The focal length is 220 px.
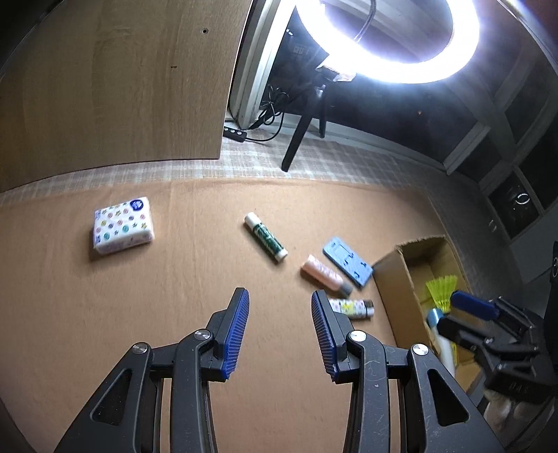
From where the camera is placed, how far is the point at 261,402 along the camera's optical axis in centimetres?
16.9

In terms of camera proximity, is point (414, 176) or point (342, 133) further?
point (414, 176)

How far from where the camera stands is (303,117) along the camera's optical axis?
0.315 m

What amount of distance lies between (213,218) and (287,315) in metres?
0.148

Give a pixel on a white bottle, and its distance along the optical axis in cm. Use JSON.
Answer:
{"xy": [445, 344], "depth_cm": 21.3}

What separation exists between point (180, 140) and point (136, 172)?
0.273 feet

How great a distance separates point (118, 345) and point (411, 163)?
82.6 cm

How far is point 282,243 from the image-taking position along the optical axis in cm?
27.4

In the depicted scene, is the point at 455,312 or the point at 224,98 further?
the point at 455,312

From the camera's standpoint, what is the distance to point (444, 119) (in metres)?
0.501

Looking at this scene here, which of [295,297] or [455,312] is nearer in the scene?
[295,297]

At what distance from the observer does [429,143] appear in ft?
1.971

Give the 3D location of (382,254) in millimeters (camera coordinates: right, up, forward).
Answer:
(166, -27, 320)

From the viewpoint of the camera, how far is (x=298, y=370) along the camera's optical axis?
197mm

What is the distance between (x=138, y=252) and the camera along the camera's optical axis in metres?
0.209

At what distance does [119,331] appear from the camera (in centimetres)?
15.9

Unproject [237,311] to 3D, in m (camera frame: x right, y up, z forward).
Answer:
(-0.020, -0.035, 0.097)

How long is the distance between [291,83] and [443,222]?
51.6 centimetres
